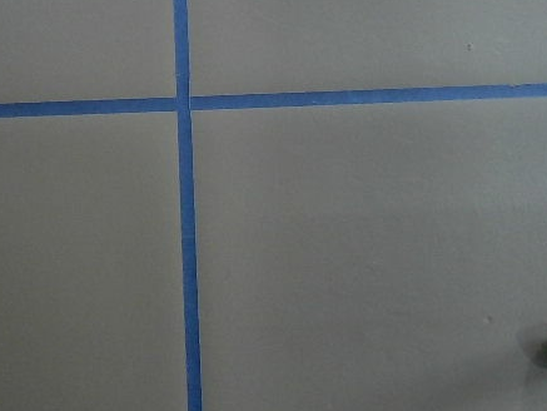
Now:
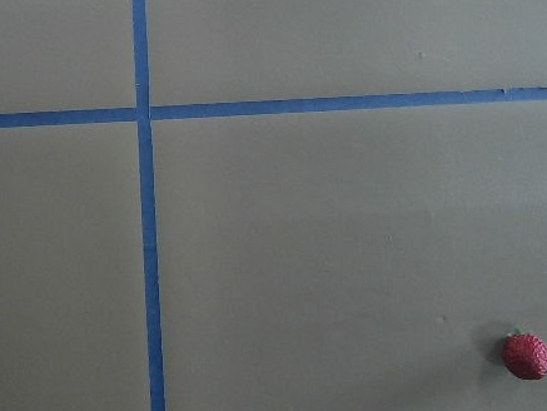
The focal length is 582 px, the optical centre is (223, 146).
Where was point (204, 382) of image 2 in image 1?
[242, 378]
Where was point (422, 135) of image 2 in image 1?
[470, 130]
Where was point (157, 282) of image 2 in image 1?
[195, 275]
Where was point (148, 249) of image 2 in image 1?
[186, 242]
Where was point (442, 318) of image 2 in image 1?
[487, 319]
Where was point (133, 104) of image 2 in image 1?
[173, 94]
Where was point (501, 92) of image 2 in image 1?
out of view
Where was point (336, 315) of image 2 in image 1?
[377, 312]
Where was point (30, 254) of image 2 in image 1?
[68, 244]
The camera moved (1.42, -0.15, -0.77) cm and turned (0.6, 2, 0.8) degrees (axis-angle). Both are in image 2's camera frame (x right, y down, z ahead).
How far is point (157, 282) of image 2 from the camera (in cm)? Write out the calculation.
Match in image 1: (195, 275)
Lens distortion: small
With the camera's turn undone = (195, 275) rotated by (-0.6, -2, -0.8) degrees = (176, 282)
Shift in x = 176 - 157 = 19 px
Pixels from centre = 176 - 223 = -47 px
Depth = (focal length * move right - pixels from centre * move ahead) / shift = (582 * 1.42 - (-47) * (-0.77)) / 19 = (826.44 - 36.19) / 19 = 790.25 / 19 = 41.6 cm
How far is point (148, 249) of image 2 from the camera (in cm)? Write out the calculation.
Match in image 1: (186, 242)
Lens distortion: small
With the camera's turn undone = (186, 242) rotated by (-0.6, -2, -0.8) degrees = (167, 249)
Shift in x = 167 - 148 = 19 px
Pixels from centre = 167 - 223 = -56 px
Depth = (focal length * move right - pixels from centre * move ahead) / shift = (582 * 1.42 - (-56) * (-0.77)) / 19 = (826.44 - 43.12) / 19 = 783.32 / 19 = 41.2 cm
